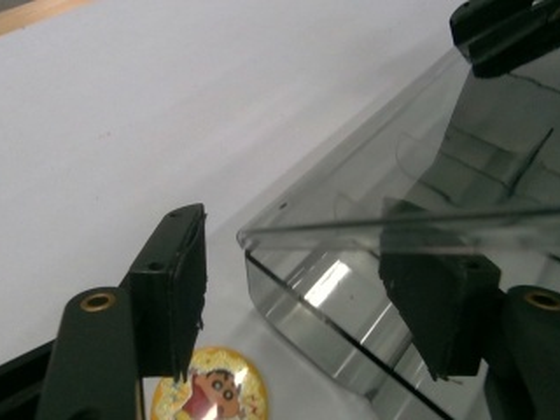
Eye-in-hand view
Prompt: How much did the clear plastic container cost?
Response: Can't tell from the photo

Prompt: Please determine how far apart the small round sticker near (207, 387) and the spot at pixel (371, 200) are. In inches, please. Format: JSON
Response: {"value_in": 5.0}

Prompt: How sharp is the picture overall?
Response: The picture is somewhat soft and grainy rather than crisp.

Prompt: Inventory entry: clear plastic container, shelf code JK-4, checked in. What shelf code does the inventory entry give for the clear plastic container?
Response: The shelf code given is JK-4.

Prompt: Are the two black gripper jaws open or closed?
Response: Open, held apart

